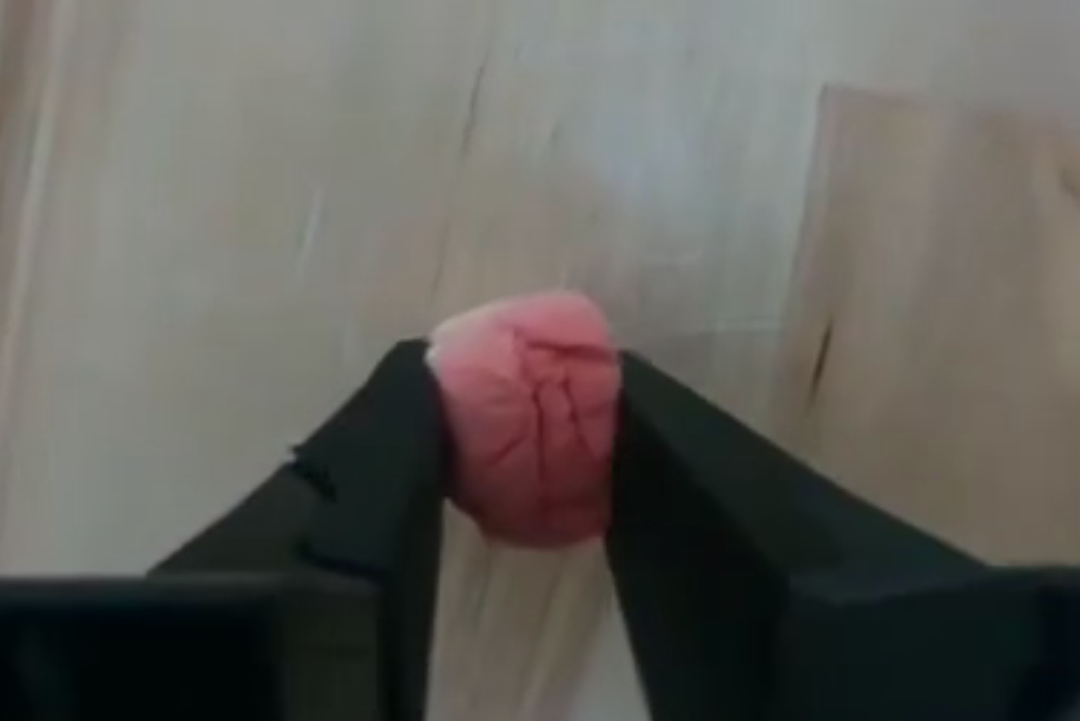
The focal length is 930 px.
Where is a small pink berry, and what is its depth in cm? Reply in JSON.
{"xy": [527, 415], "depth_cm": 9.2}
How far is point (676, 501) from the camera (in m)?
0.076
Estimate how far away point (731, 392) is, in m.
0.113
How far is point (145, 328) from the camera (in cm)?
12.7
